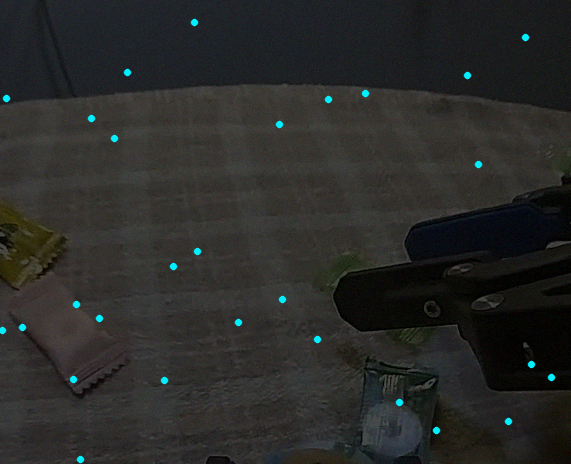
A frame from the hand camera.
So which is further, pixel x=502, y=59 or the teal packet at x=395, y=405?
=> pixel x=502, y=59
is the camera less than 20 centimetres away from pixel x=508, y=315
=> yes
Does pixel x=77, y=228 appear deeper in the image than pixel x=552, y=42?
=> no
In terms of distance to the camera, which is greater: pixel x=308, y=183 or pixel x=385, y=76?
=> pixel x=385, y=76
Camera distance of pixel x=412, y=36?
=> 74.5 centimetres
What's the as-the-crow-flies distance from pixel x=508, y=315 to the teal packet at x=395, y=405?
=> 7.7 centimetres
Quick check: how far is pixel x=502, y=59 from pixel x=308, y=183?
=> 69.7 centimetres
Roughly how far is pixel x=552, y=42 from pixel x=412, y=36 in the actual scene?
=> 26.0 centimetres
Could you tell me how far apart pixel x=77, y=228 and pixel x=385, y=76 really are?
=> 66.0 centimetres
